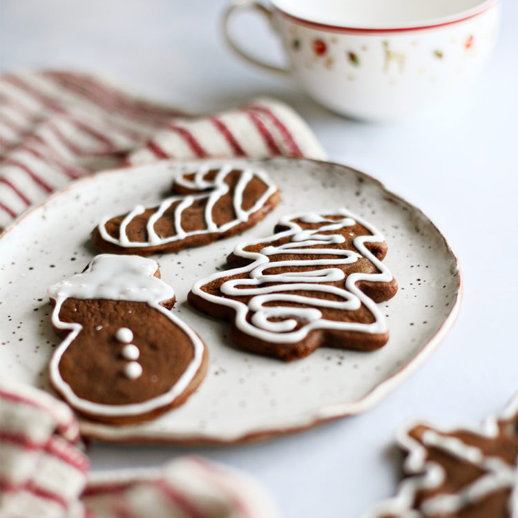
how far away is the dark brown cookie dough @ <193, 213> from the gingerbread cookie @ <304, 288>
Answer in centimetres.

roughly 7 cm

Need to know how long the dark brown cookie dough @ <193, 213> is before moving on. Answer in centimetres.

Roughly 8 cm.

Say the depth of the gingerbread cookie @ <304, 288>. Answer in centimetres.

36 cm, roughly.

